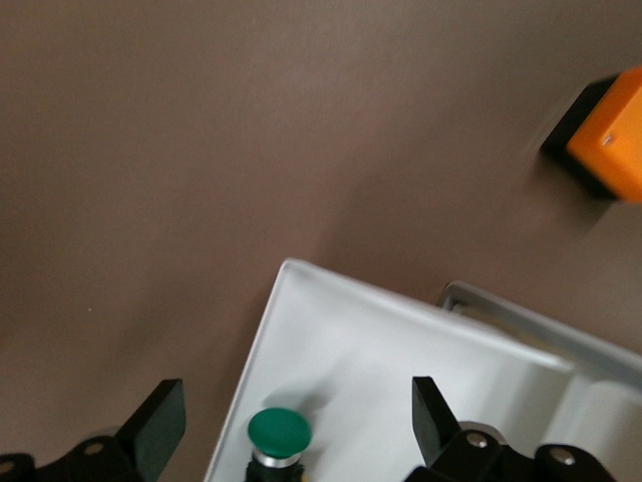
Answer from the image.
the button at [280, 433] depth:
22.6 centimeters
side shift to align with the button at [280, 433]:
left 1.4 centimeters
Camera frame vertical offset sign from the gripper's centerline for the button at [280, 433]:
down
